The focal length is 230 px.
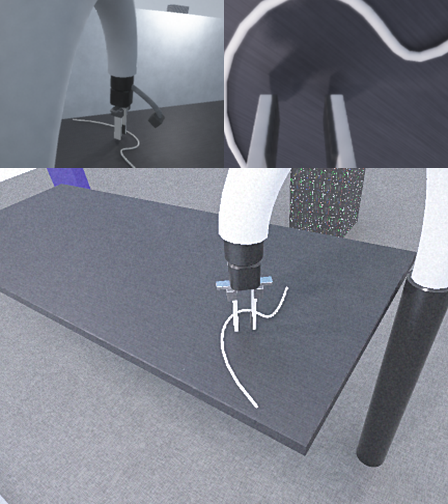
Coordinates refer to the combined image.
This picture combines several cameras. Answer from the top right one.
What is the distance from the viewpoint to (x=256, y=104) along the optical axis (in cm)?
12.6

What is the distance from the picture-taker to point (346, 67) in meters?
0.111

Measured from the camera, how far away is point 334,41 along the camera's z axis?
100mm

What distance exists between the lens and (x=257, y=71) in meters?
0.109

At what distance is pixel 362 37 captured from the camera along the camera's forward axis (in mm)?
100

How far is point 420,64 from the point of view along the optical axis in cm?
11.2

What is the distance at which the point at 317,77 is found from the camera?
0.114m

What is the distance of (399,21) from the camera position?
9.6 cm
